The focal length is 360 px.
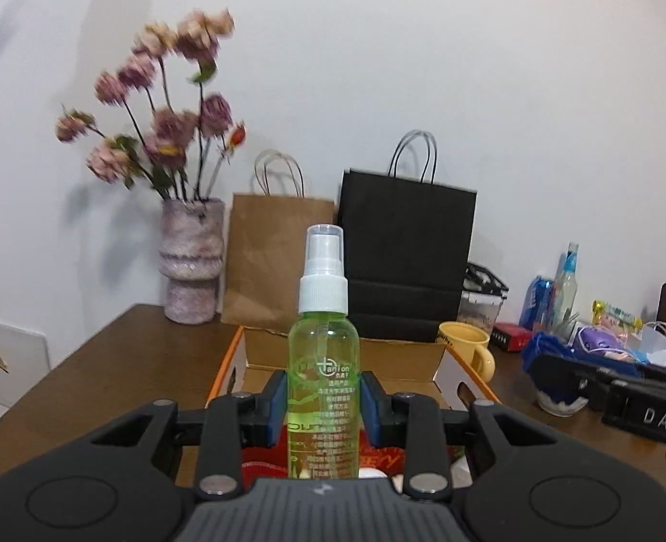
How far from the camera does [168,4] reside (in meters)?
0.612

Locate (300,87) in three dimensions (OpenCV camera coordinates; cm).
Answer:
(-6.6, -38.9, 68.7)

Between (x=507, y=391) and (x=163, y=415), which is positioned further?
(x=507, y=391)

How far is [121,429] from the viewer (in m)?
0.077

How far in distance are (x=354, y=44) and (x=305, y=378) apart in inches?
29.87

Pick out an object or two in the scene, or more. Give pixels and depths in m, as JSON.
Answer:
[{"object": "black paper bag", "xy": [406, 254], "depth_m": 0.663}, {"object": "brown paper bag", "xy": [274, 259], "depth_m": 0.697}, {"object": "brown table", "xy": [100, 379], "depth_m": 0.421}, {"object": "open red cardboard box", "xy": [400, 358], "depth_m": 0.550}, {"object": "upright green spray bottle", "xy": [324, 384], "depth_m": 0.135}]

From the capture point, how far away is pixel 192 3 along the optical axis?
61.8 centimetres

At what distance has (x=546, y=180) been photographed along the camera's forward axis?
75.5 centimetres

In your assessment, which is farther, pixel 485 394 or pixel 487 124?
pixel 487 124

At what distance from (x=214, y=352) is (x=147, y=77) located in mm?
467

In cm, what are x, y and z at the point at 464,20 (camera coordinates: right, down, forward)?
(31.6, -60.2, 66.1)

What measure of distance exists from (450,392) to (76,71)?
3.541 feet

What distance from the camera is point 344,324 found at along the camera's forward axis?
147 millimetres

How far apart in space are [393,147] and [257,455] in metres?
0.640

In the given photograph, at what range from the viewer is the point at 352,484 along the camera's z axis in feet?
0.191

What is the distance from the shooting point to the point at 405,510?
5.0 cm

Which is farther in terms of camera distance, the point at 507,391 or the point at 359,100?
the point at 359,100

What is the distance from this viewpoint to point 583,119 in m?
0.722
